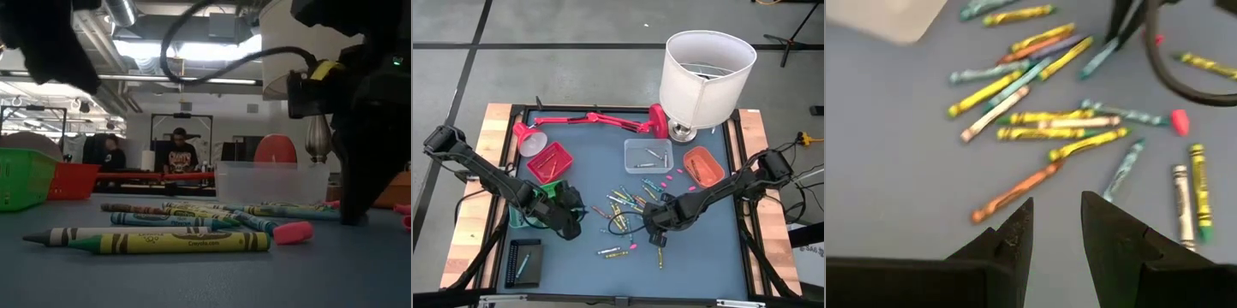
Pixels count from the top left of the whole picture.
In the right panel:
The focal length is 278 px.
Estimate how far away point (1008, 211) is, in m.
0.22
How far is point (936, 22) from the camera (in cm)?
29.7
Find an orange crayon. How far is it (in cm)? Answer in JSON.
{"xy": [1014, 192], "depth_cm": 22.5}
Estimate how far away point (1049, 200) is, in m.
0.23
